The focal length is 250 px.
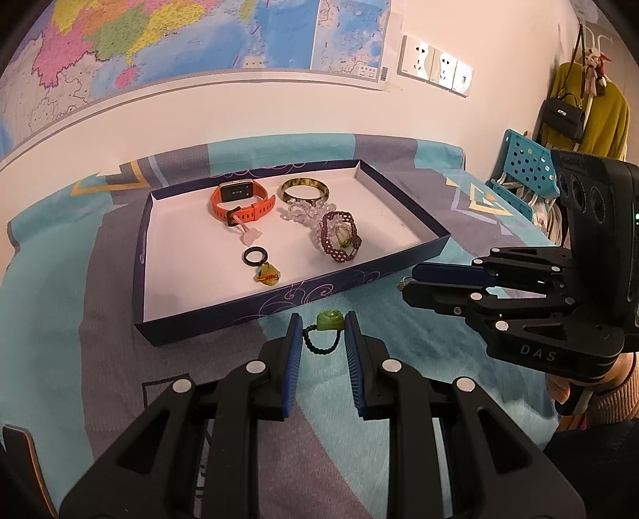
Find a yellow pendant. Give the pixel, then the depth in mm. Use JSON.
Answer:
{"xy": [268, 276], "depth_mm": 194}

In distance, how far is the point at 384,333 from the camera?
183mm

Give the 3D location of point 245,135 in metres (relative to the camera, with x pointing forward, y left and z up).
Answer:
(0.336, 0.119, 0.189)

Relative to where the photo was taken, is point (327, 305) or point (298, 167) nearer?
point (327, 305)

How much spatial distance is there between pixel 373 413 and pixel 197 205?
284mm

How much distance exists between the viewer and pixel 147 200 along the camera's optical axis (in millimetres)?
222

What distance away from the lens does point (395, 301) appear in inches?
8.15

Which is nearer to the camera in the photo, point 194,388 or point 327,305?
point 194,388

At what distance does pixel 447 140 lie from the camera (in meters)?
0.528

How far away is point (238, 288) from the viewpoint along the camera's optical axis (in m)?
0.193

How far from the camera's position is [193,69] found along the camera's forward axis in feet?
0.741

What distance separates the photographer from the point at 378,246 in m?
0.255

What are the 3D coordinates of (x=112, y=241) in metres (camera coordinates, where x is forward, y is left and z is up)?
(0.204, 0.239, 0.018)

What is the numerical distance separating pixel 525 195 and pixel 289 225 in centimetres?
88.6

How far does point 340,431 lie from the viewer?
0.413 feet

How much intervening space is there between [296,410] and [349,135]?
1.390 feet

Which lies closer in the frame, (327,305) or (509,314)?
(509,314)

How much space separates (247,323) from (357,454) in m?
0.122

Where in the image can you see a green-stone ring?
[324,333]
